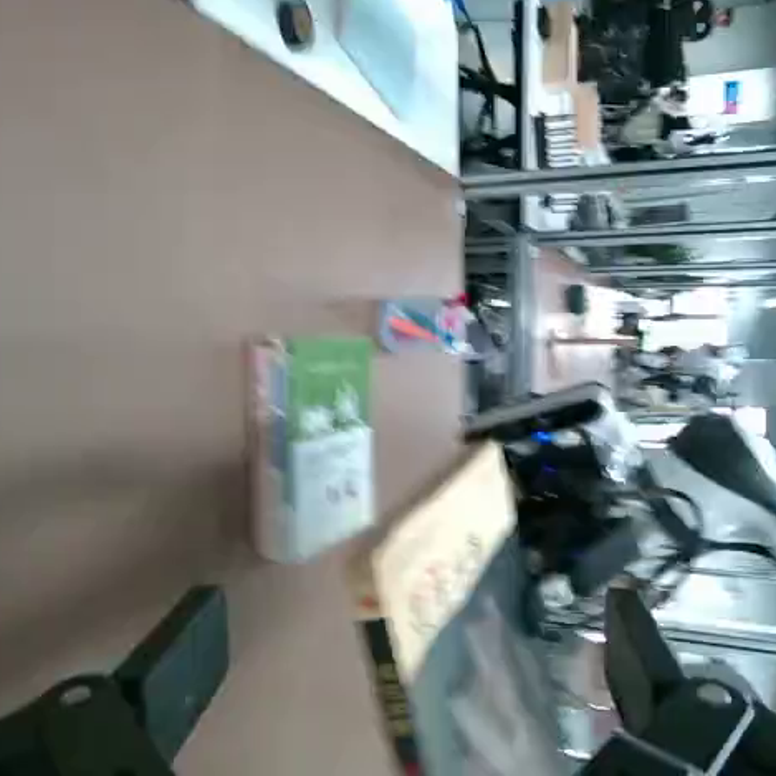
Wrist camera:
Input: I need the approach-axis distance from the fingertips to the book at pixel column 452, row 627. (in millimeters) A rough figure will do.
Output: 136
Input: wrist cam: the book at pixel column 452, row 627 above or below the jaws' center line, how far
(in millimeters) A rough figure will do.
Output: down: 80
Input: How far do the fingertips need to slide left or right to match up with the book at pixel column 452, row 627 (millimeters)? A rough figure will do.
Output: right: 5
